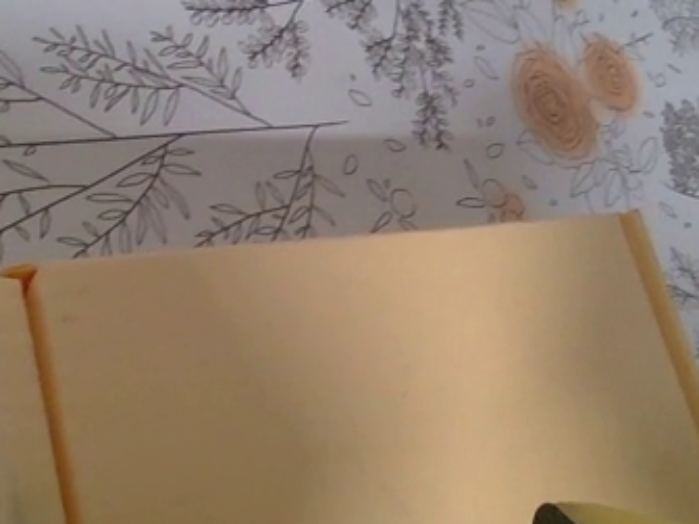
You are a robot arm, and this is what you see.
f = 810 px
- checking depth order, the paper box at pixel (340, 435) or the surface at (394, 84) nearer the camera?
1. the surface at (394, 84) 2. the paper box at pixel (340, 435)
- 2. the paper box at pixel (340, 435)
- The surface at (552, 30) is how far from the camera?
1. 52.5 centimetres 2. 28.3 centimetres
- 2. 28.3 centimetres
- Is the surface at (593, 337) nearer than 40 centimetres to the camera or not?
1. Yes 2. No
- 1. Yes
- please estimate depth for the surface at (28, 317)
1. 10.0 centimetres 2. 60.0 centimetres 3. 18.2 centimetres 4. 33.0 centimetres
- 1. 10.0 centimetres
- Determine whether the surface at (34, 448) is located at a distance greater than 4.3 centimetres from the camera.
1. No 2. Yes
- 2. Yes
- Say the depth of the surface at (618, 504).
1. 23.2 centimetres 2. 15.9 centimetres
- 2. 15.9 centimetres
